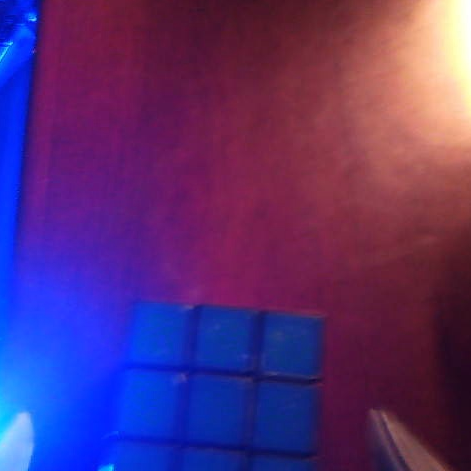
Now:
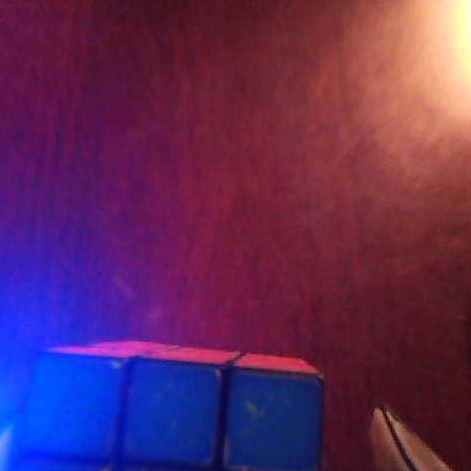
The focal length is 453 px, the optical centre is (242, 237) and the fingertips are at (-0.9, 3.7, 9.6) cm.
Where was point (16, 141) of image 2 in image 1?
[86, 157]
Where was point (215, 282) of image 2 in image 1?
[241, 269]
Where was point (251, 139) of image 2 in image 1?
[269, 158]
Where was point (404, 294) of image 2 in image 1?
[385, 278]
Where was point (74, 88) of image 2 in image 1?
[131, 117]
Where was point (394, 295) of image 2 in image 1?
[378, 279]
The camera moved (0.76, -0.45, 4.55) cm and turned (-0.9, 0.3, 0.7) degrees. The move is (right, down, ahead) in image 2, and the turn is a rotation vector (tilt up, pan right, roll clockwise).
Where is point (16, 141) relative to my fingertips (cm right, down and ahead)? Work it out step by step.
Same point in image 1: (86, 157)
Lens distortion: small
With the camera's turn undone = (86, 157) rotated by (0.9, -0.3, -0.7) degrees = (82, 151)
Shift in x = 82 - 16 = 66 px
Pixels from centre = 82 - 242 = -160 px
Depth = (focal length · move right - pixels from centre · move ahead) / shift = (453 · 0.76 - (-160) · 4.55) / 66 = (344.28 - (-728)) / 66 = 1072.28 / 66 = 16.2 cm
Right of the camera = (x - centre x) · depth / focal length = (16 - 242) · 16.2 / 453 = -8.1 cm
Down from the camera = (y - centre y) · depth / focal length = (141 - 237) · 16.2 / 453 = -3.4 cm
Offset = (right, down, depth) - fingertips = (-8.1, -3.4, 16.2) - (-0.9, 3.7, 9.6) = (-7.2, -7.1, 6.6) cm
Would closing now pinch that exact spot? no
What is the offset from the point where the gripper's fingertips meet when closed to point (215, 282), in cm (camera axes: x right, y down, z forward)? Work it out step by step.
Same point in image 1: (241, 269)
Lens distortion: small
With the camera's turn undone = (241, 269) rotated by (0.9, -0.3, -0.7) degrees = (239, 262)
Shift in x = 239 - 215 = 24 px
Pixels from centre = 239 - 242 = -3 px
Depth = (focal length · move right - pixels from centre · move ahead) / shift = (453 · 0.76 - (-3) · 4.55) / 24 = (344.28 - (-13.65)) / 24 = 357.93 / 24 = 14.9 cm
Right of the camera = (x - centre x) · depth / focal length = (215 - 242) · 14.9 / 453 = -0.9 cm
Down from the camera = (y - centre y) · depth / focal length = (282 - 237) · 14.9 / 453 = 1.5 cm
Offset = (right, down, depth) - fingertips = (-0.9, 1.5, 14.9) - (-0.9, 3.7, 9.6) = (0.0, -2.2, 5.3) cm
Would closing now pinch that exact spot? no
